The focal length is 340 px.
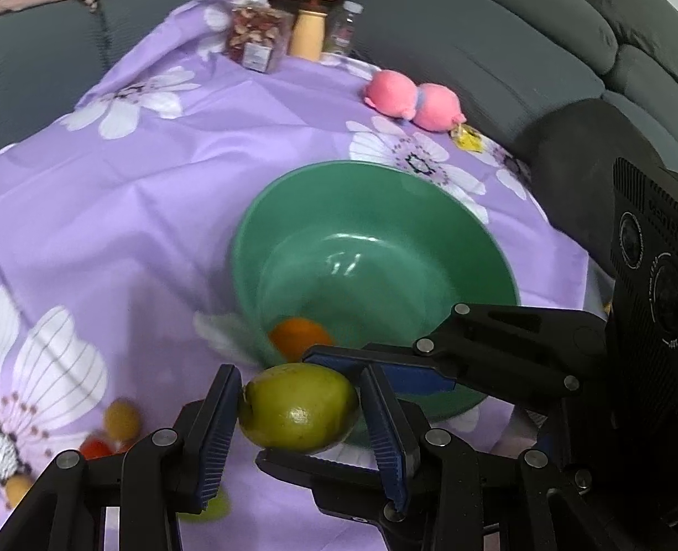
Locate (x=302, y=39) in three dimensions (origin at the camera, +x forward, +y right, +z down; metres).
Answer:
(0.579, -0.061, -0.487)

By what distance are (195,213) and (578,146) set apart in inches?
24.96

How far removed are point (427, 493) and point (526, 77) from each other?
756mm

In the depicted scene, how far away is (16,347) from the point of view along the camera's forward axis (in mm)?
151

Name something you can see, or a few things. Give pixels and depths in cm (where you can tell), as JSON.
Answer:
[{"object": "green bowl", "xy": [250, 249]}, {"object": "purple cloth", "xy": [95, 216], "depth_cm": 24.7}, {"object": "yellow-green mango", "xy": [298, 407], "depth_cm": 9.9}]

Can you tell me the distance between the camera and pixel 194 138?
0.328 metres

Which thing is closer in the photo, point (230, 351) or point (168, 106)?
point (230, 351)

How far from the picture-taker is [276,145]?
0.358 metres

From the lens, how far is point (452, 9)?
548 millimetres

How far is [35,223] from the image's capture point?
228mm

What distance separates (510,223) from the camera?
460 mm

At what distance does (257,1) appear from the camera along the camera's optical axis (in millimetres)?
449

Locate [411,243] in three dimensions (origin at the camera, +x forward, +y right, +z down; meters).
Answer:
(0.311, 0.067, -0.030)

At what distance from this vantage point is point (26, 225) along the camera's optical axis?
0.224 meters

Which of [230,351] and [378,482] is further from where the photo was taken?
[230,351]

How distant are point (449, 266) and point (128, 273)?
26.5 centimetres

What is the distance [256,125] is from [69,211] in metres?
0.234

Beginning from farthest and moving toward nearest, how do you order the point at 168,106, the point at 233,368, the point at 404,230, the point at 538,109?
1. the point at 538,109
2. the point at 168,106
3. the point at 404,230
4. the point at 233,368
